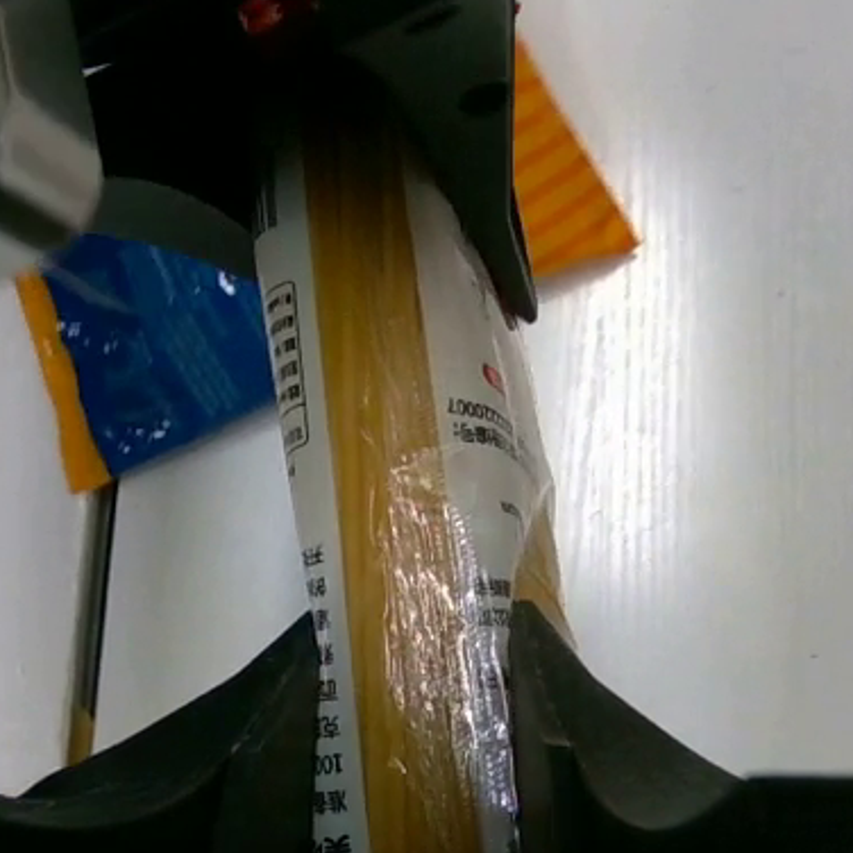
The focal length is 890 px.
Operator: Estimate the straight-line distance from the gripper tips to the packet near <400, 491>. Reply in plain English.
Robot: I estimate 30 mm.
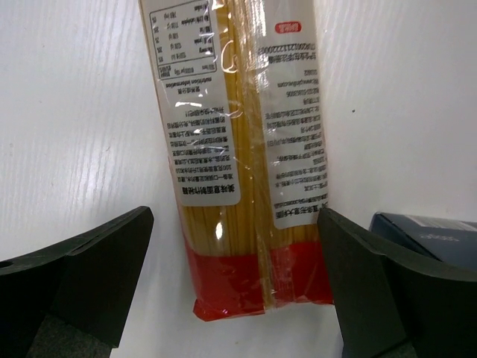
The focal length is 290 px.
Operator: Estimate the straight-line distance from the gripper tips to the dark blue box near <433, 234>. Reply in plain English.
Robot: I estimate 104 mm.
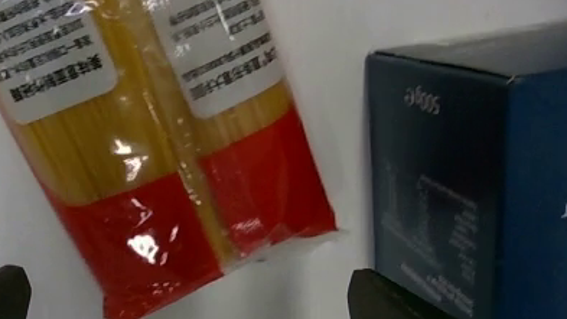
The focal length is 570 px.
Operator: Estimate the straight-line distance from the gripper tips to the dark blue box near <541, 198>. Reply in plain English.
Robot: I estimate 89 mm.
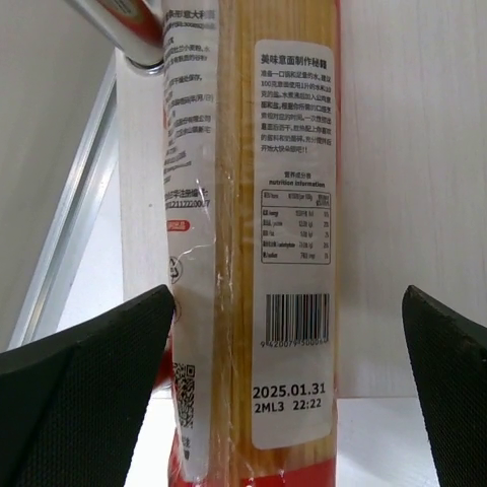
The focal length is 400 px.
Operator: Estimate the straight-line distance from the gripper tips to the silver shelf leg near <128, 36>. Reply in plain English.
Robot: I estimate 133 mm.
